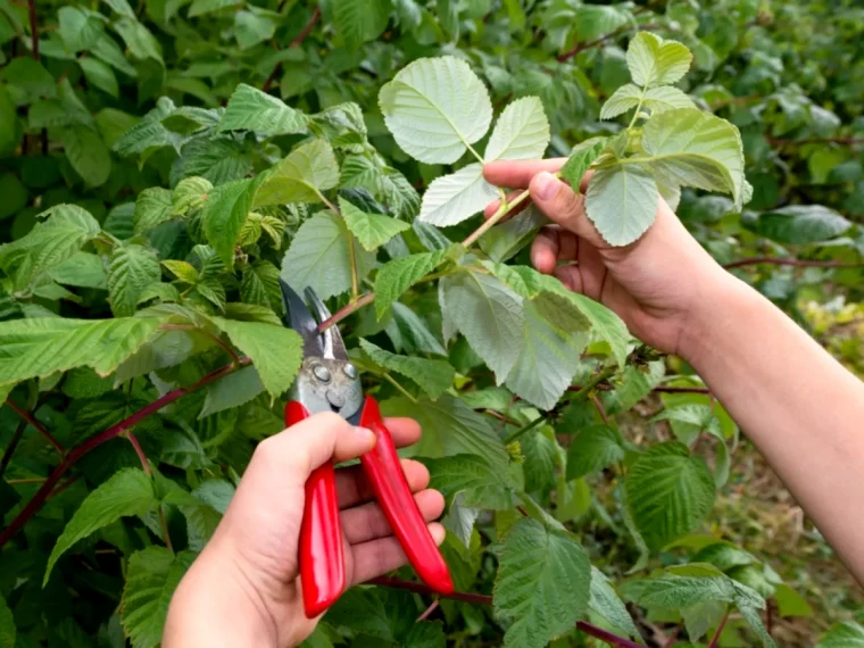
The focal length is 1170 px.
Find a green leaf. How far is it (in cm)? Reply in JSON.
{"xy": [449, 429], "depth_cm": 83.4}
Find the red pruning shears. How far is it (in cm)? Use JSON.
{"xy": [378, 464], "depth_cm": 73.2}
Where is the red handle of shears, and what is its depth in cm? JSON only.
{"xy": [320, 534], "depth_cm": 68.2}
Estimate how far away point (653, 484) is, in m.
0.886
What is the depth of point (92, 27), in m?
1.076
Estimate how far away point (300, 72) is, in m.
1.149
